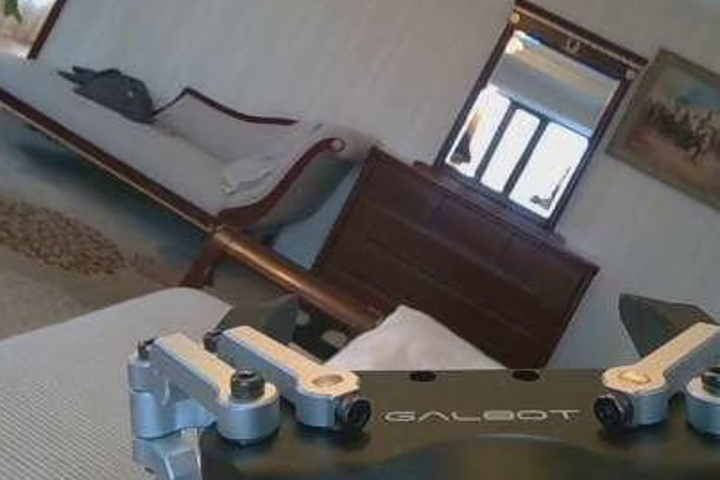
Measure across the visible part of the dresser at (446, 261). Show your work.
Actual span ≈ 113.1 cm
Endpoints: (345, 206), (565, 326)
Span in pixels = √((565 − 345)² + (326 − 206)²) = 251 px
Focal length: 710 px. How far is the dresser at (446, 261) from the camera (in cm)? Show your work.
Distance = focal length × actual span / span in pixels = 710 × 113.1 / 251 = 319.9 cm
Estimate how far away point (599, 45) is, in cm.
358.9
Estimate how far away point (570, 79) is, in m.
3.615
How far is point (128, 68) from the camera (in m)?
3.936
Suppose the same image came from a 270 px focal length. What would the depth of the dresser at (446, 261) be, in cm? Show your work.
Distance = focal length × actual span / span in pixels = 270 × 113.1 / 251 = 121.7 cm
